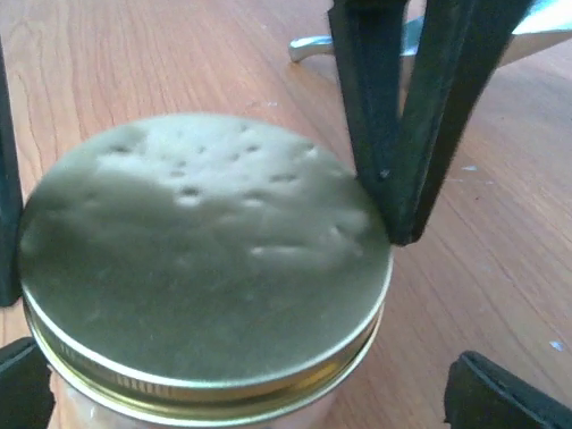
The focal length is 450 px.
width of the lid? No need to be exact. Don't use digits.
Seven centimetres
